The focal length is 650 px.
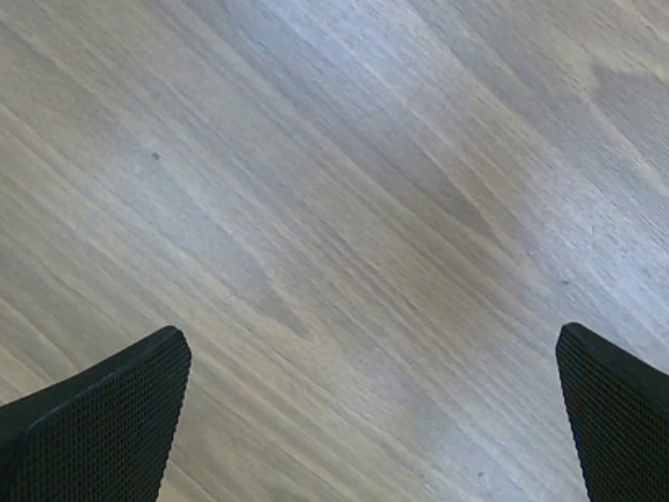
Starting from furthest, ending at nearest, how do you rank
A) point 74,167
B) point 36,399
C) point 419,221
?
point 74,167
point 419,221
point 36,399

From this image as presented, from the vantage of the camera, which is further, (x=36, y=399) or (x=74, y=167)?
(x=74, y=167)

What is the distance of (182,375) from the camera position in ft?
0.50

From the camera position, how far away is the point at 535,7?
22.7 cm

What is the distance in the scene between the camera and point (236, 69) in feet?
0.82

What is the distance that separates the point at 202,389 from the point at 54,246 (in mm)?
85

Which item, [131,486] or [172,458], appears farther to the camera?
[172,458]

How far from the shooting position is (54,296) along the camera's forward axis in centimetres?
28.2

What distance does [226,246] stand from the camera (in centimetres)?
26.4

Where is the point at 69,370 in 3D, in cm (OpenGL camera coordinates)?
(-11.3, -5.1, -28.7)

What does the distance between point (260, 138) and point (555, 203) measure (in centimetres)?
11.5

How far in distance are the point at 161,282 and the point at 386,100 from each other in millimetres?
118

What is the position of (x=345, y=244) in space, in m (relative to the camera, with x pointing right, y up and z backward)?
(0.005, 0.003, -0.255)

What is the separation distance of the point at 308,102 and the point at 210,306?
0.09 metres

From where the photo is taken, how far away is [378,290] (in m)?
0.26

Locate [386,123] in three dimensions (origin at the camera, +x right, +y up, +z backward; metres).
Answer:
(0.020, 0.048, -0.244)

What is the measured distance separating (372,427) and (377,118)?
12.5cm

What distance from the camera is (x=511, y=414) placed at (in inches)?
10.06

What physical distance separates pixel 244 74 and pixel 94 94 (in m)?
0.06

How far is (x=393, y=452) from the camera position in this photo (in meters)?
0.27

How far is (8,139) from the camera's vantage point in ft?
0.89

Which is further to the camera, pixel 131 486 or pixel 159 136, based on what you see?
pixel 159 136

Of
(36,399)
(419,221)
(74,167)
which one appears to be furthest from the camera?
(74,167)
